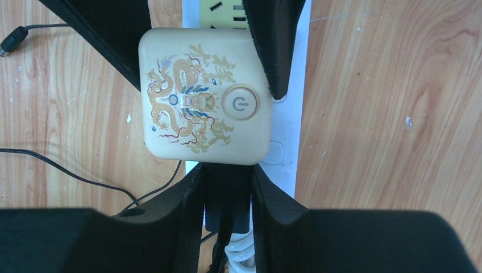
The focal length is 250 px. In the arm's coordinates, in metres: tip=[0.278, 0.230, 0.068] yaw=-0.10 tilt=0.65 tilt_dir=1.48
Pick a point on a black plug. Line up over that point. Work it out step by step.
Black plug: pixel (14, 44)
Spot straight below the gripper: (229, 167)
Gap right in the image ≈ -0.161 m
Gap up in the image ≈ 0.077 m
Image right, in the arm's axes = (cos(yaw), sin(yaw)) = (cos(-0.10), sin(-0.10)) = (0.995, -0.100)
Image up, in the arm's axes = (-sin(yaw), cos(yaw)) = (0.100, 0.995)
Move = gap right * image right + gap up * image up = -0.161 * (0.995, -0.100) + 0.077 * (0.100, 0.995) = (-0.152, 0.093) m
New position = tip + move = (0.278, 0.230) + (-0.152, 0.093) = (0.126, 0.323) m
Length of the move = sqrt((-0.152)^2 + 0.093^2) = 0.178 m
Lined up before the move (within 0.02 m)? 0.178 >= 0.02, so no
